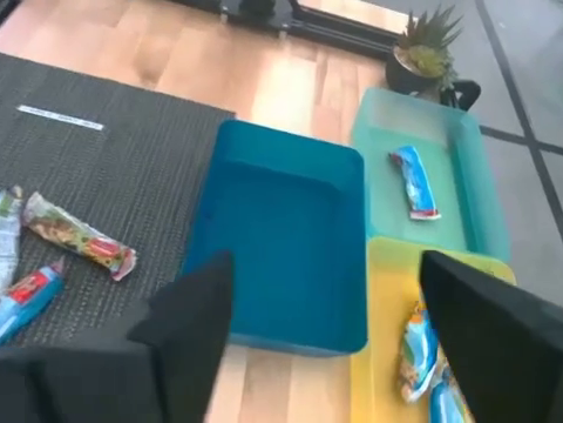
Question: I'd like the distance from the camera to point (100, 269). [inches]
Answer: 15.9 in or so.

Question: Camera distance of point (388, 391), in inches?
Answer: Somewhere near 16.0 in.

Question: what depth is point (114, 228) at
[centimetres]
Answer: That's 43.1 cm.

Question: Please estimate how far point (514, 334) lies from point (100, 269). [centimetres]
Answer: 41.1 cm

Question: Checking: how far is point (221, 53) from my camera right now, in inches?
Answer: It's about 24.5 in away.

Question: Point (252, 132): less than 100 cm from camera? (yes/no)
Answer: yes

